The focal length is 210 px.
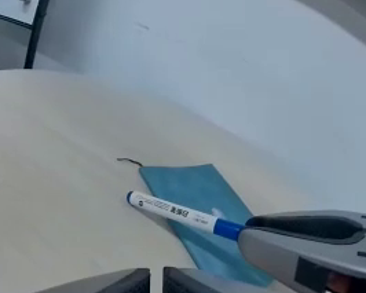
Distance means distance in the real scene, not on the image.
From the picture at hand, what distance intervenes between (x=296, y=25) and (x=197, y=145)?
668 mm

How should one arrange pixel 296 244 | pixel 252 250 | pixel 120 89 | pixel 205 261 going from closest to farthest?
pixel 296 244
pixel 252 250
pixel 205 261
pixel 120 89

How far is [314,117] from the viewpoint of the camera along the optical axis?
2.600 ft

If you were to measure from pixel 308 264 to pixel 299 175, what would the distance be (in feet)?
2.811

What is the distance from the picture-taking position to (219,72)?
859 millimetres

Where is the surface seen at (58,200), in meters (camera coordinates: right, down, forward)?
(-0.130, 0.055, 0.188)

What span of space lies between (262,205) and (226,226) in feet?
0.830

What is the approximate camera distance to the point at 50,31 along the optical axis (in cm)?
102.5

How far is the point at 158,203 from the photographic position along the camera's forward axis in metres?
0.221

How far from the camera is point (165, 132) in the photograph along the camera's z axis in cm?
50.5

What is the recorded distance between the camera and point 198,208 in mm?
276

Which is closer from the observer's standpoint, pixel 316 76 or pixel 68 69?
pixel 316 76

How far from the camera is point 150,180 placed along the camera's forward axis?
28.7cm

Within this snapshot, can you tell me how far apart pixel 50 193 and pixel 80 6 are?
1.184 meters

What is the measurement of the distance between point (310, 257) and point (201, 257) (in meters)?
0.122

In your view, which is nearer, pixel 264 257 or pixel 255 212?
pixel 264 257

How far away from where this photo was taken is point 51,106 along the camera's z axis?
358 mm

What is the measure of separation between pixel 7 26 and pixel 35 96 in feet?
4.767

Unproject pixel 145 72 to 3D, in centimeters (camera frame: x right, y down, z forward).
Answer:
(-17.1, -35.0, 94.1)

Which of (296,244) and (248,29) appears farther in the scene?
(248,29)

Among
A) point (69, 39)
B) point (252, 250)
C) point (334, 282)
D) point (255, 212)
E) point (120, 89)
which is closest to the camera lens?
point (334, 282)

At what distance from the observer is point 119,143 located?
35.2 cm

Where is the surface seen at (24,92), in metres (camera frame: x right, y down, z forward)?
(-0.324, -0.120, 0.355)
